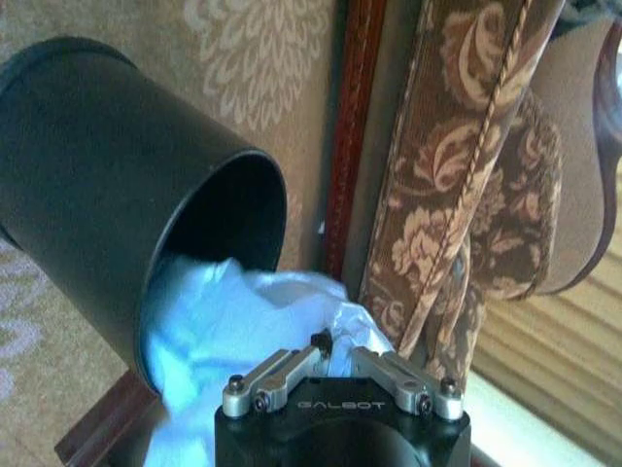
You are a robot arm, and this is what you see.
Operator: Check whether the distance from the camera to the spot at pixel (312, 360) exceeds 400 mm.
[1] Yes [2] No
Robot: [2]
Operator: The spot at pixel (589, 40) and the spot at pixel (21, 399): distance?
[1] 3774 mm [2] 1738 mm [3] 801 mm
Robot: [2]
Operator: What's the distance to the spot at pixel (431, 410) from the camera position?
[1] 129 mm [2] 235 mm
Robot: [1]
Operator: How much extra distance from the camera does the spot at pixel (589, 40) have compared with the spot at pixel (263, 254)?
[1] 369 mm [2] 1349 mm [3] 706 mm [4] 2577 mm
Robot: [3]
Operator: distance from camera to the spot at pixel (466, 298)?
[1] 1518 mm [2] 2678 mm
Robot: [1]
